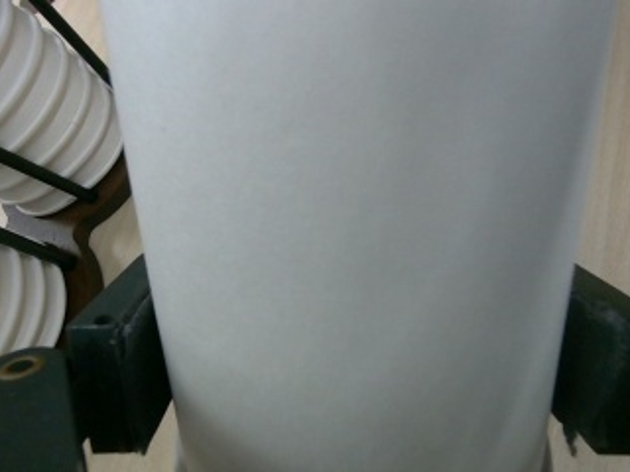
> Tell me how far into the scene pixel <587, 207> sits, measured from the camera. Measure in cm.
15.9
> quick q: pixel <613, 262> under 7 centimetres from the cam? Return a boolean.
False
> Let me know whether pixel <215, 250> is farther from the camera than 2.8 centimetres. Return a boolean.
True
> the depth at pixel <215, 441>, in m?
0.068
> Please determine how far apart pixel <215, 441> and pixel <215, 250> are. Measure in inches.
1.3
